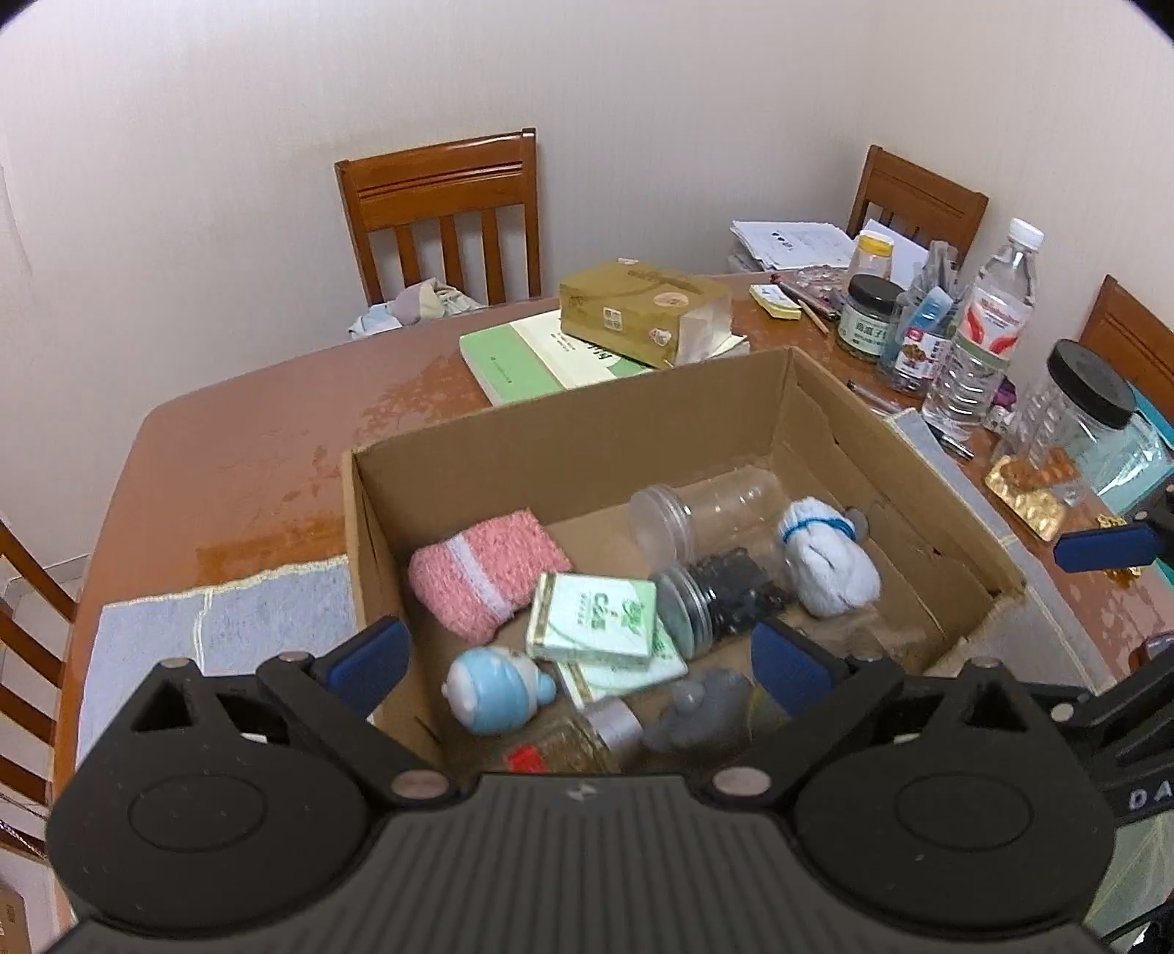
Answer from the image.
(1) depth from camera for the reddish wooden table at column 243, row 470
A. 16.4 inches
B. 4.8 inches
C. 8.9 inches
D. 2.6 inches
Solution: A
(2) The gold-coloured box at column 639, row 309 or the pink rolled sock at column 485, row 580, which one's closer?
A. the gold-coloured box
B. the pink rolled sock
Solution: B
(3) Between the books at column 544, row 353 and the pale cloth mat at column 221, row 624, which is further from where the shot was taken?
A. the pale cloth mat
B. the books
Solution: B
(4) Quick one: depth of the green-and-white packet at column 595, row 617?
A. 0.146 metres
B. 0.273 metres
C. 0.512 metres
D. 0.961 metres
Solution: B
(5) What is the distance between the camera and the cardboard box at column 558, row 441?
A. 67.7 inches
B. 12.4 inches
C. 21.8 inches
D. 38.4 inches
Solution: B
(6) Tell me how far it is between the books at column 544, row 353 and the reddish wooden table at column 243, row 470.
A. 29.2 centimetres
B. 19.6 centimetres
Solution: A
